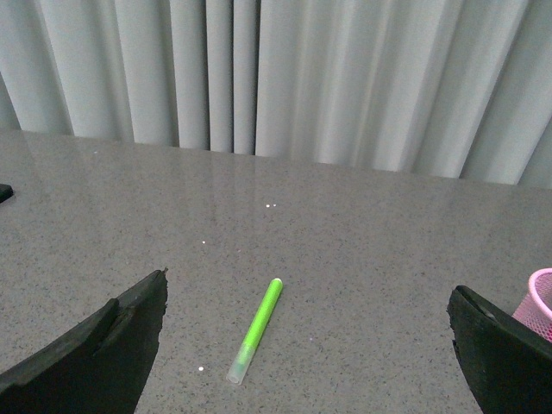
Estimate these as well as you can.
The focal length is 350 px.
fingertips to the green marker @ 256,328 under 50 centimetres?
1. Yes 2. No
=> 1
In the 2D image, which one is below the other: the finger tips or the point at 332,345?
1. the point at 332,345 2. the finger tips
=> 1
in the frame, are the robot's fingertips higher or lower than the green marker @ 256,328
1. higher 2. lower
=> 1
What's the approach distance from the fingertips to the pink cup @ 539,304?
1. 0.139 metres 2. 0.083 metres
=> 1
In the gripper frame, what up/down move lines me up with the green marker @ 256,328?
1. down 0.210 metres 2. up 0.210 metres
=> 1
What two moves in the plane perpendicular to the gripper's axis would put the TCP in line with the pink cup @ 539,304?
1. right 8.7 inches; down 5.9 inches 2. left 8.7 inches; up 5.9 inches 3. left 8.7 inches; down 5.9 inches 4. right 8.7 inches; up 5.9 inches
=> 1
